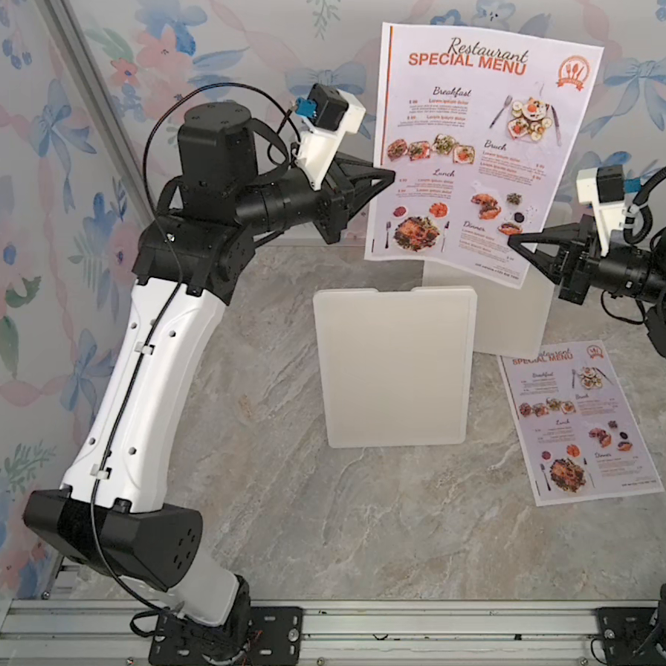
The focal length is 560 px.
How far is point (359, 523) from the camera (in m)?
0.86
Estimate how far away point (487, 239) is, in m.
0.68
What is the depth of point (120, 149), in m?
1.04
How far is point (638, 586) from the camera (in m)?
0.80
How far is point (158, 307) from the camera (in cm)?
45.2
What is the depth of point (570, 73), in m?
0.53
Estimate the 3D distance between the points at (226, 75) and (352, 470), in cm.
71.1
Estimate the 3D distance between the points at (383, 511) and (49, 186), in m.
0.74
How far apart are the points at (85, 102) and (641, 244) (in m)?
0.93
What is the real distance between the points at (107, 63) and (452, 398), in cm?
80.6
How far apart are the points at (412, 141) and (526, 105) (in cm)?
12.3
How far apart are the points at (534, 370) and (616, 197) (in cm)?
50.6
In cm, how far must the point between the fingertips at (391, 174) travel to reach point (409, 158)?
2.7
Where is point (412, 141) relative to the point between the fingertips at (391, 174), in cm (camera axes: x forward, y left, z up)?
-2.4, -2.3, 3.0
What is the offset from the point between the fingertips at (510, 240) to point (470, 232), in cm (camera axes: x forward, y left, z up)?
1.8, 4.5, 1.2
